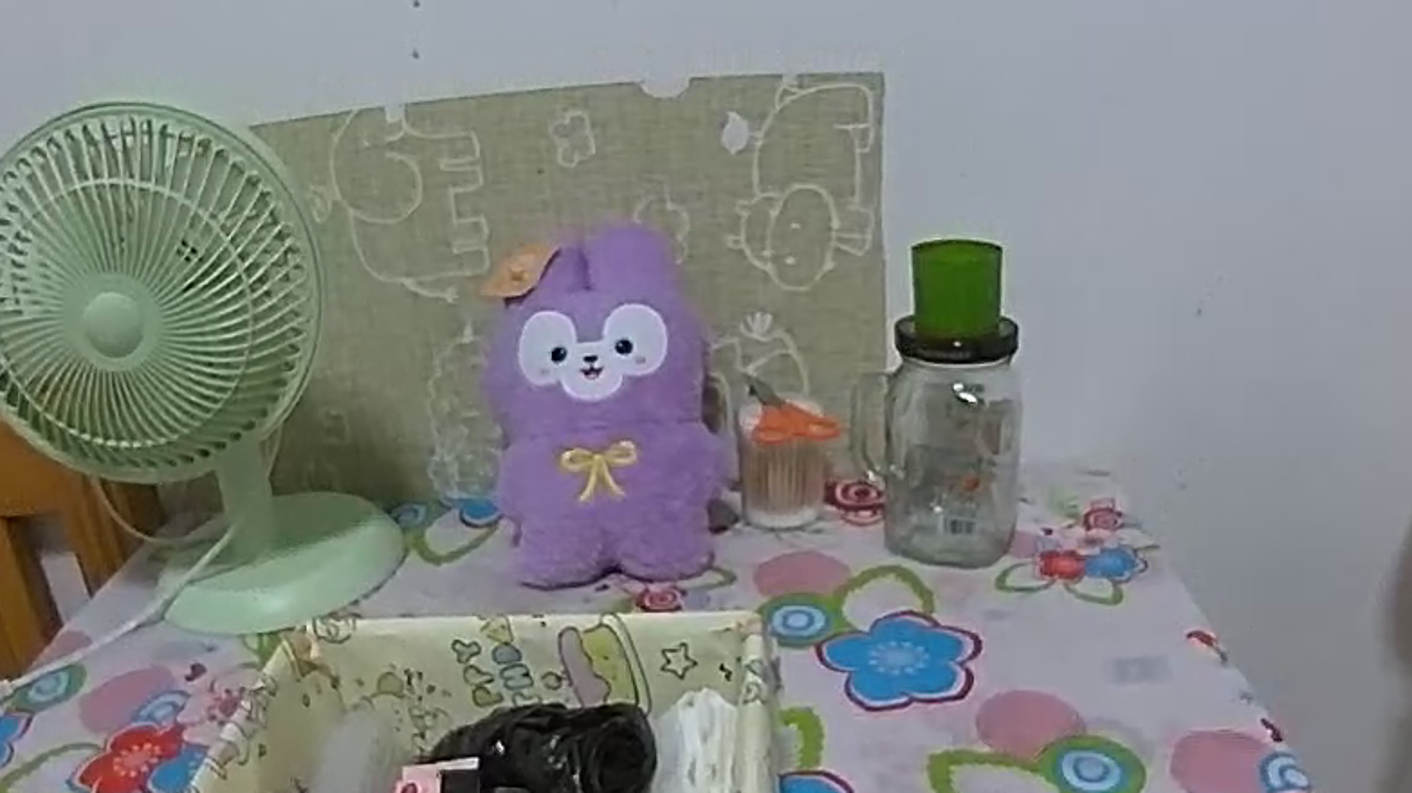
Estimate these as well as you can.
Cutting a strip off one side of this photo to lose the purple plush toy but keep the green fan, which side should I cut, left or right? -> right
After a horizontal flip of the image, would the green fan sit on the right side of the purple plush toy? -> yes
